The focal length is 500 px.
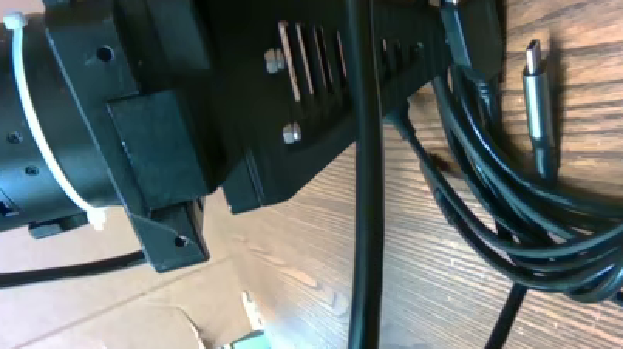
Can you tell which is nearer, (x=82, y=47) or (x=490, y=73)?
(x=82, y=47)

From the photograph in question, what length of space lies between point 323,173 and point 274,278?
0.304 metres

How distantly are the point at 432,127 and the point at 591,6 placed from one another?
91 mm

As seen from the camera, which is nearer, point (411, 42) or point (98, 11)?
point (98, 11)

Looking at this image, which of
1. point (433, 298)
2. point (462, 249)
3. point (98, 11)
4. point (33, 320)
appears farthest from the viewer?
point (33, 320)

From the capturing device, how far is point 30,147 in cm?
13.2

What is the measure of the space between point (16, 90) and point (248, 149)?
0.056 metres

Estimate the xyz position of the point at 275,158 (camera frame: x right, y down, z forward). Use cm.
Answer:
(-0.9, -0.4, 13.9)

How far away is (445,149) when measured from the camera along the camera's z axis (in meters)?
0.208

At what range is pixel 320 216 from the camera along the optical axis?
38.4 cm

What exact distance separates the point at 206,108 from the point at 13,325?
75.9 centimetres

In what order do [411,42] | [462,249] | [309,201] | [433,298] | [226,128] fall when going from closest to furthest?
[226,128]
[411,42]
[462,249]
[433,298]
[309,201]

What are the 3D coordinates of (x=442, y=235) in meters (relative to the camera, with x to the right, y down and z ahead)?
(0.064, 0.029, 0.235)

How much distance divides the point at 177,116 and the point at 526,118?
0.112 m

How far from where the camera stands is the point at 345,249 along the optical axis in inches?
14.16

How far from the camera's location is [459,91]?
6.92 inches

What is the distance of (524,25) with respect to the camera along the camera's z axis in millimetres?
150

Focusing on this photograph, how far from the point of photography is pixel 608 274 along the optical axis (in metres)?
0.128

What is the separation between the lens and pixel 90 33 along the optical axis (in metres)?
0.102

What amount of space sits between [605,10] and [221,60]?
98 mm

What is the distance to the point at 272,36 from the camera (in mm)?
130

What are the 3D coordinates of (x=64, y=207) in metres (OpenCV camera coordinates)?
(-0.067, 0.009, 0.145)

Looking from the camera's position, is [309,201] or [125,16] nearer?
[125,16]
